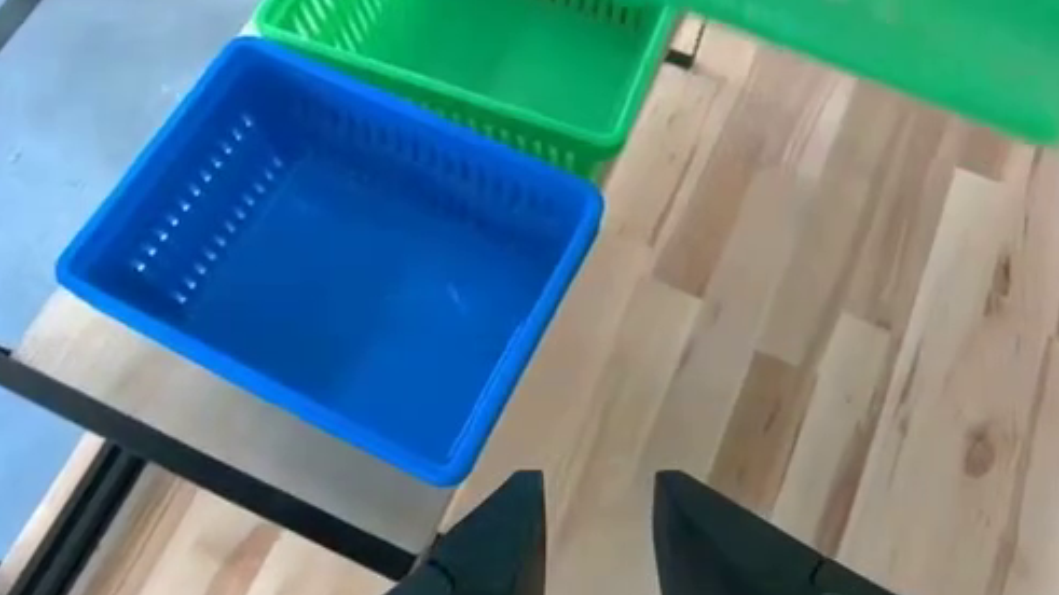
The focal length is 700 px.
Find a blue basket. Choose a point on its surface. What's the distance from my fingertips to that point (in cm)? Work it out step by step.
Where the fingertips would meet: pixel (611, 505), depth ≈ 11.0 cm
Blue basket: pixel (337, 246), depth ≈ 29.8 cm
Ahead = object depth - fingertip depth = 29.8 - 11.0 = 18.8 cm
Right of the fingertips ≈ -9.9 cm
Down from the fingertips ≈ -7.7 cm
Total distance = √(ahead² + right² + down²) = √(18.8² + (-9.9)² + (-7.7)²) = 22.6 cm
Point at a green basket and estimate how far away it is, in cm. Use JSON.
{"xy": [529, 63], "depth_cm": 34.3}
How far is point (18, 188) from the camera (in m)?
1.437
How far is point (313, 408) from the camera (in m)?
0.223
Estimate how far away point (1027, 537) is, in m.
0.423
